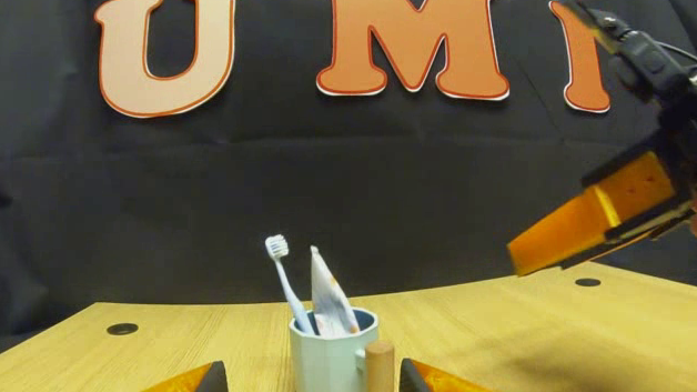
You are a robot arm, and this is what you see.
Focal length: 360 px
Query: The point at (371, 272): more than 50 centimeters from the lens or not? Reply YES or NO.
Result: YES
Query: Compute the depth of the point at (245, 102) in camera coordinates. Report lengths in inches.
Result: Approx. 22.7 inches
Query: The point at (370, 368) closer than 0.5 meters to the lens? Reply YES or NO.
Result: YES
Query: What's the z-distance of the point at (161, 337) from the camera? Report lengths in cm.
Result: Approx. 46.8 centimeters
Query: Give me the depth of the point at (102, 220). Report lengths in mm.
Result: Approx. 570 millimeters
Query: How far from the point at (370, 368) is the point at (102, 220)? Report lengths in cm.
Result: Approx. 60.0 centimeters
